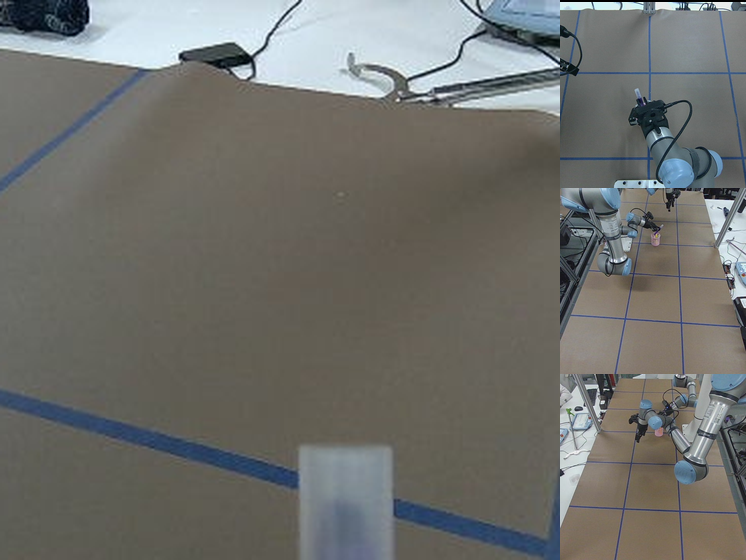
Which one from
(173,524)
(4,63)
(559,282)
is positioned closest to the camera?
(173,524)

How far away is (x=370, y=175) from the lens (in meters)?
0.64

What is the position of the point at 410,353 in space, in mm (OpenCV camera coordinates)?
(68, 39, 491)

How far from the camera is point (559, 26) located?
3.536ft

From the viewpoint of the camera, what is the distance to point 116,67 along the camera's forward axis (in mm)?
815

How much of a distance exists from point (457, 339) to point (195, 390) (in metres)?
0.14

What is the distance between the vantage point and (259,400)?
46.5 centimetres

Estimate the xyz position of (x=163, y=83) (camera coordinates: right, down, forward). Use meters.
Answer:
(-0.098, -0.165, 0.783)

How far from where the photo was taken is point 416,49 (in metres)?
1.10

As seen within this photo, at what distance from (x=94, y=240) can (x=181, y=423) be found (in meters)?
0.18

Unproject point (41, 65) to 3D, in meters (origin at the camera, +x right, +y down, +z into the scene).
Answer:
(-0.212, -0.191, 0.824)

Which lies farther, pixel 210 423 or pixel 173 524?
pixel 210 423

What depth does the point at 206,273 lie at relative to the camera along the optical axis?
0.56m

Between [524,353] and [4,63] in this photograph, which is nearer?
[524,353]

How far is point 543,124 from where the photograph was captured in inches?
27.50

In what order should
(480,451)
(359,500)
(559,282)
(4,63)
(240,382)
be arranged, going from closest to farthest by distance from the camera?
(359,500) → (480,451) → (240,382) → (559,282) → (4,63)

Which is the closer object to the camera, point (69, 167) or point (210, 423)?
point (210, 423)

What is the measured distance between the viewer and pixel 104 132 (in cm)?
71.1

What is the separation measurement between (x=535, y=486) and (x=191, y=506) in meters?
0.15

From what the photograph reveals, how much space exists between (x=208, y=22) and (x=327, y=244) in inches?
27.42

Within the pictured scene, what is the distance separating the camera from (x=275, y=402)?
463 mm

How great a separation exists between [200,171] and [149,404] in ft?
0.78

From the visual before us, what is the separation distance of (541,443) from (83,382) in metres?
0.23
